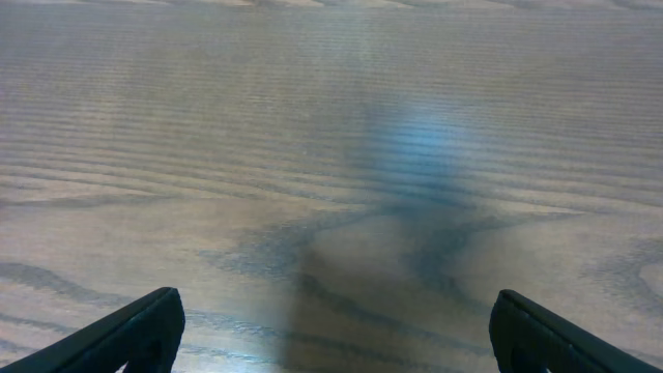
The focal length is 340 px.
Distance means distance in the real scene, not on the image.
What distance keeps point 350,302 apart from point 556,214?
135 mm

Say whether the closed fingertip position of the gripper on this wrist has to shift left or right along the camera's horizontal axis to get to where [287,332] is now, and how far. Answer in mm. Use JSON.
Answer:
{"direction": "left", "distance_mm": 24}

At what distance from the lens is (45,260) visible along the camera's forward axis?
0.665ft

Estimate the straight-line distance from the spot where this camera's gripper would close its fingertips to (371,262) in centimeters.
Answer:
10.3

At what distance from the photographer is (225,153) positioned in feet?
0.750

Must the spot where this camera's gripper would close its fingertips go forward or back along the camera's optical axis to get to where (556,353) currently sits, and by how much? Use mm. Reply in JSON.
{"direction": "back", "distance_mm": 28}

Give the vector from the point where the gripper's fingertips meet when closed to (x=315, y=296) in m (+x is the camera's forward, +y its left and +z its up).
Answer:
(0.093, 0.009, -0.028)

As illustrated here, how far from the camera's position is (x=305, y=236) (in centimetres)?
20.3

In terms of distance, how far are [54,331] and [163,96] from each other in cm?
16.4

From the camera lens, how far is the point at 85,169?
22.8cm

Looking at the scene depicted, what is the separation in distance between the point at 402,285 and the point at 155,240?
0.494 feet

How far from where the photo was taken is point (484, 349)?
175 mm

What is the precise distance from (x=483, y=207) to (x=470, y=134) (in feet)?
0.175

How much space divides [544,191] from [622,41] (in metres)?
0.154

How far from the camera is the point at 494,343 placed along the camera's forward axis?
0.094 metres

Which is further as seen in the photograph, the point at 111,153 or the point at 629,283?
the point at 111,153

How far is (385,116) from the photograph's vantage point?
23.6cm

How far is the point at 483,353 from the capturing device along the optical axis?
17.4 centimetres

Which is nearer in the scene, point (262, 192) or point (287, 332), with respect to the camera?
point (287, 332)

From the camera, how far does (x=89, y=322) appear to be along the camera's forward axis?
0.187 metres

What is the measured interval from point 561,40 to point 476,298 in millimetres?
216

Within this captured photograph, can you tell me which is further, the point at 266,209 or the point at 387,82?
the point at 387,82

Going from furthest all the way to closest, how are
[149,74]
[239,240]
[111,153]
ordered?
[149,74], [111,153], [239,240]

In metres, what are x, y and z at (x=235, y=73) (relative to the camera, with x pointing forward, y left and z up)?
(0.258, 0.076, 0.088)

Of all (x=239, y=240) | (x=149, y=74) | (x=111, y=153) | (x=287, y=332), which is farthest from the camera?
(x=149, y=74)

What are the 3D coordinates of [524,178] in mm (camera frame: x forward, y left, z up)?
(213, -122, 5)

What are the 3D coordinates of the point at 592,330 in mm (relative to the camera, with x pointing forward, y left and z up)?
(176, -137, -76)
